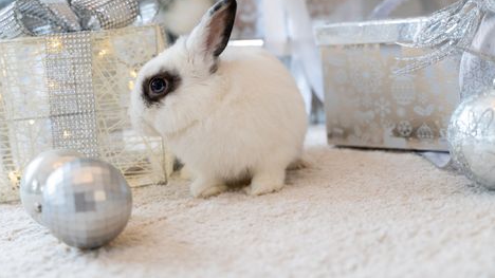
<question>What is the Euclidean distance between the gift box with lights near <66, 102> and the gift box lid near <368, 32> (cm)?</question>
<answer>38.0</answer>
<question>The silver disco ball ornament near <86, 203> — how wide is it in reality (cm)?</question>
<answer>8.1</answer>
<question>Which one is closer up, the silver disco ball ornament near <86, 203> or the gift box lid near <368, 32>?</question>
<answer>silver disco ball ornament</answer>
